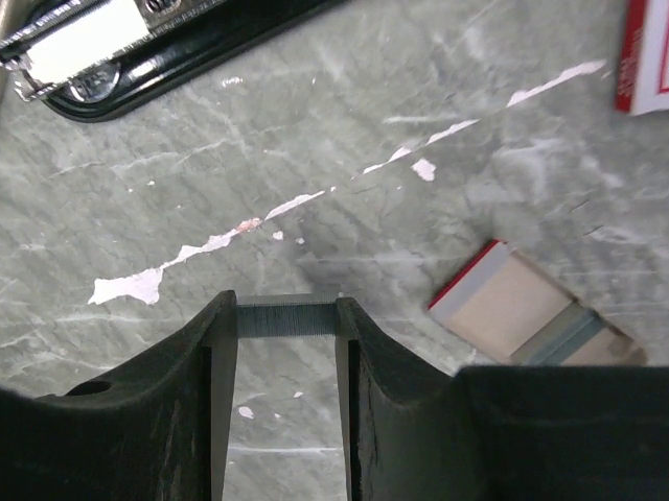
finger-to-stapler at <98, 54> gap:
3.7 inches
